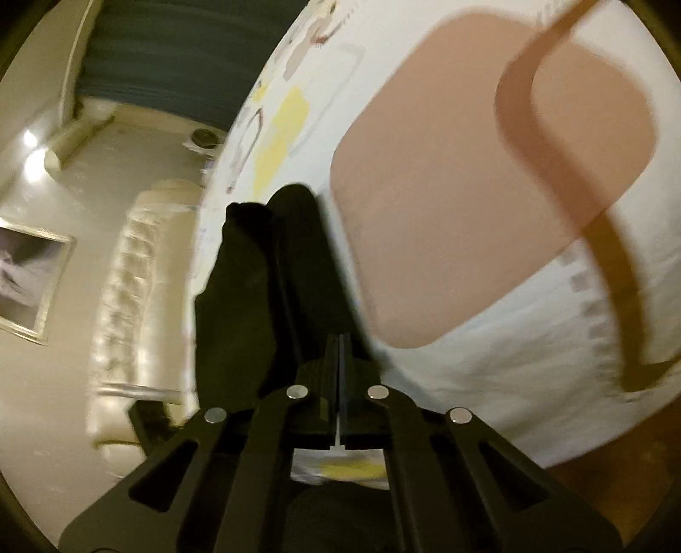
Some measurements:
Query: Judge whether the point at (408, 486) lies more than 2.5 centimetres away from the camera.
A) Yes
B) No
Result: A) Yes
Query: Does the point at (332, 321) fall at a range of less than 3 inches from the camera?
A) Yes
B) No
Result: B) No
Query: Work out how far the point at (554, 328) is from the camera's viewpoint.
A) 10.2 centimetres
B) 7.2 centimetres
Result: B) 7.2 centimetres
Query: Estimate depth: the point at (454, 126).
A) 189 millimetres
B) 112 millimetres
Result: B) 112 millimetres
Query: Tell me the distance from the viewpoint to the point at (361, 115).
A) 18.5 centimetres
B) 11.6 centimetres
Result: A) 18.5 centimetres
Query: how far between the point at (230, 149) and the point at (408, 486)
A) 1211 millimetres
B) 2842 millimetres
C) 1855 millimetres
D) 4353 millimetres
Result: A) 1211 millimetres
